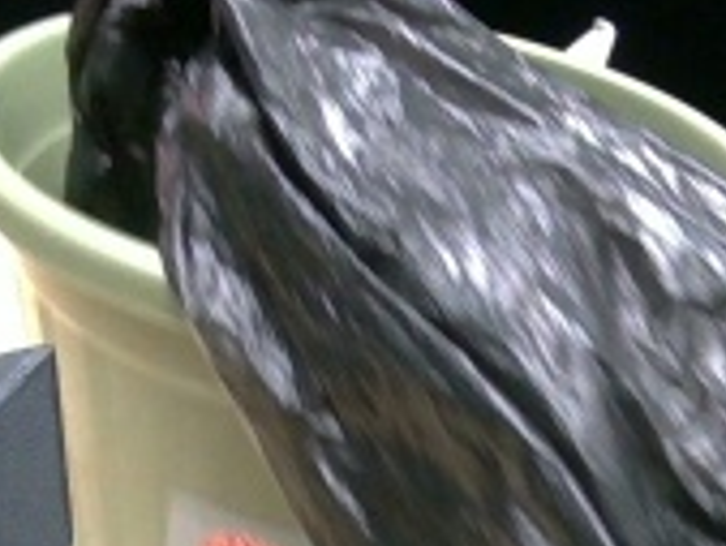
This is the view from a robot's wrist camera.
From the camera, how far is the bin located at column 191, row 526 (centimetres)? I'd estimate 21.3 centimetres.
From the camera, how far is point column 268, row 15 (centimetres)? I'd estimate 18.5 centimetres.
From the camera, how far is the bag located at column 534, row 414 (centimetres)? I'd estimate 13.1 centimetres.
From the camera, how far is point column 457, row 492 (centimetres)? I'd estimate 13.4 centimetres.
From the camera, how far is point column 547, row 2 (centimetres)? I'd estimate 136.8 centimetres.
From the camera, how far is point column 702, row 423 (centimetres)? I'd estimate 13.2 centimetres.
